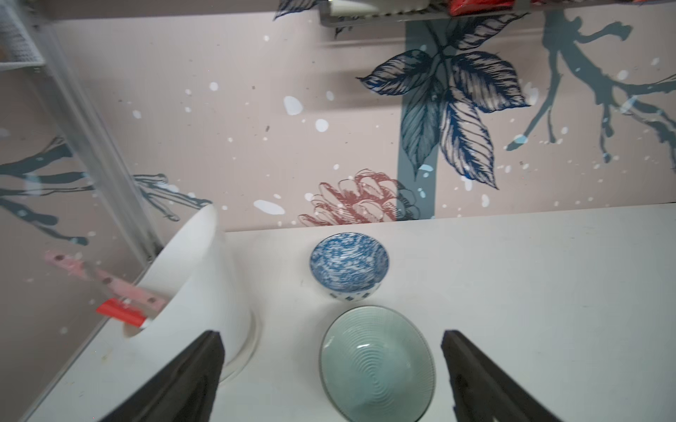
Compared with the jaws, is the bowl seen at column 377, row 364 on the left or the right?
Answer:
Right.
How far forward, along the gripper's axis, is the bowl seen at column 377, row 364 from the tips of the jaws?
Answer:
~0.097 m.
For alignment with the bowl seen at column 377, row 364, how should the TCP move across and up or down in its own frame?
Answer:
Right: 0.048 m / down: 0.176 m.
